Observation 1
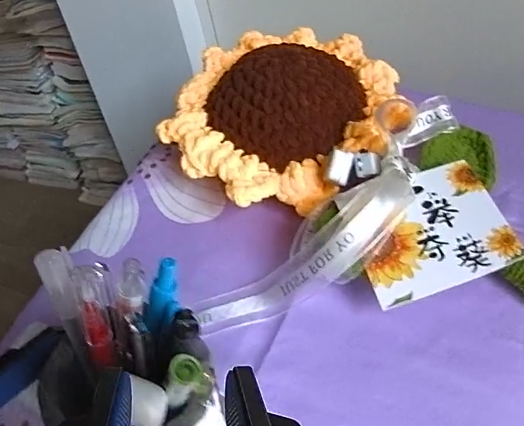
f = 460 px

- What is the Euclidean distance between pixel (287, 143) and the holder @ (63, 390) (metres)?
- Close to 0.235 m.
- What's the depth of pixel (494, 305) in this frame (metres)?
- I'd say 0.277 m.
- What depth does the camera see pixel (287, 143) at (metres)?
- I'd estimate 0.338 m.
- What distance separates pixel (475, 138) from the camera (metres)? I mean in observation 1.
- 0.357 m or so.
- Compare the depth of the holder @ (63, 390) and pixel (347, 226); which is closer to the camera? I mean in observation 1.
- Should be the holder @ (63, 390).
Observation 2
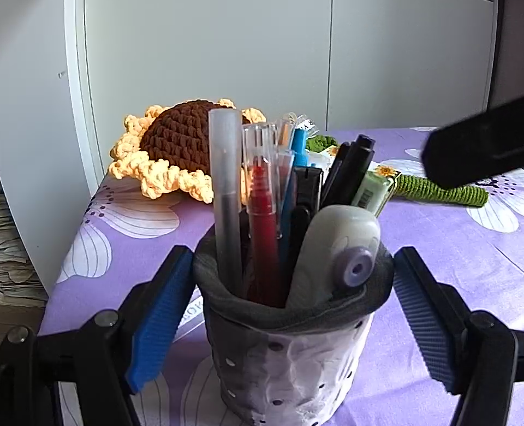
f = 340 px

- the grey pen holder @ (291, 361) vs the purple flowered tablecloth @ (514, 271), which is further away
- Probably the purple flowered tablecloth.
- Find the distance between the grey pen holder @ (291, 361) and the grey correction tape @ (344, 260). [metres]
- It's about 0.038 m.
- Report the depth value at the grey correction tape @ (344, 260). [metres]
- Roughly 0.100 m from the viewpoint.
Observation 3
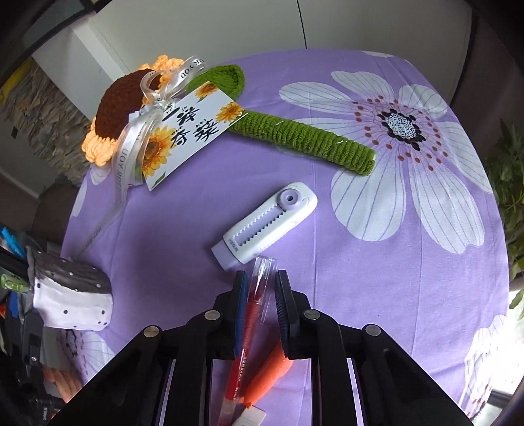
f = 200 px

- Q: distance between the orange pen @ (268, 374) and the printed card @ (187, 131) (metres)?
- approx 0.202 m
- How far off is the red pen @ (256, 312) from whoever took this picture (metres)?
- It's about 0.117 m away.
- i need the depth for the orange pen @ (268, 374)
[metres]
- It's about 0.098 m away.
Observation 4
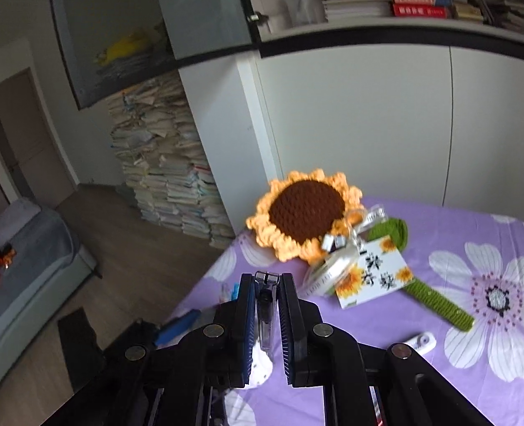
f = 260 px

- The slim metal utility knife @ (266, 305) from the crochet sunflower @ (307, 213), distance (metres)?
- About 0.298 m.
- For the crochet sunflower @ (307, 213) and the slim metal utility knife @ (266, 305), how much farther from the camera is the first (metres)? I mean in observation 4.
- 0.286 m farther.
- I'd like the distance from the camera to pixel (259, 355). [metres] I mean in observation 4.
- I'd say 0.233 m.
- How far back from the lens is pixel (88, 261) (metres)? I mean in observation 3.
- It's 0.181 m away.
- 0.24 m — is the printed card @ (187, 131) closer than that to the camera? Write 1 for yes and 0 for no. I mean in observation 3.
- 1
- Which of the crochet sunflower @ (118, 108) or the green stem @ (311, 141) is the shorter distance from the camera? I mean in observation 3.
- The nearer one is the green stem.
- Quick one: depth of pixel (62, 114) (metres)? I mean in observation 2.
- Depth: 0.551 m.
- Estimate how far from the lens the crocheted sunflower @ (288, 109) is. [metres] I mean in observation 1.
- I'd estimate 0.337 m.
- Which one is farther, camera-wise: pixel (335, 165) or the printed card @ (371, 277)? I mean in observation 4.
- My answer is pixel (335, 165).
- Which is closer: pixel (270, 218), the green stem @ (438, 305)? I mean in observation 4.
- The green stem @ (438, 305) sits closer.
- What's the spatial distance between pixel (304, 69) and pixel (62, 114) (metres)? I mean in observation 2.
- Around 0.513 m, point to point.
